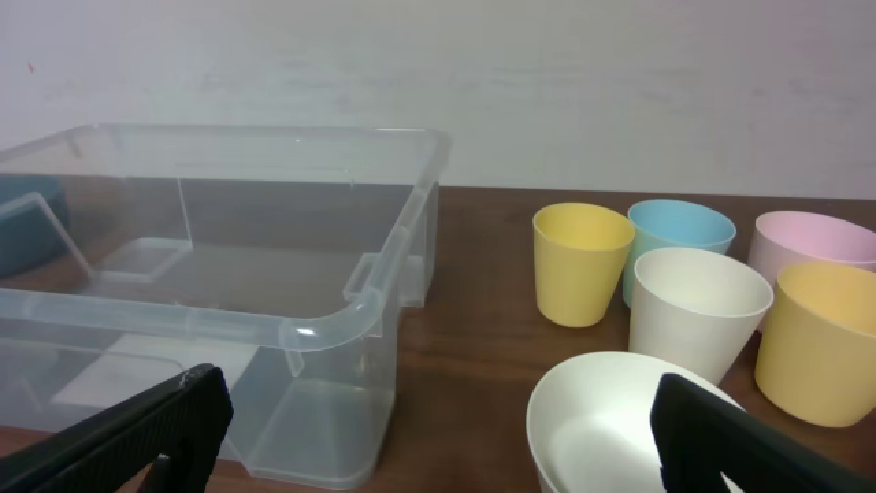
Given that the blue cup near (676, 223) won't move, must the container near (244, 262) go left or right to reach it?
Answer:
right
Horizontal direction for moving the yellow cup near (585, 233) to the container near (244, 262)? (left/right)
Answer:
left
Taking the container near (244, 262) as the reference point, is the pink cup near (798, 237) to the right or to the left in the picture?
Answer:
right
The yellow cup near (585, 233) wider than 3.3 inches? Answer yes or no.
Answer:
no
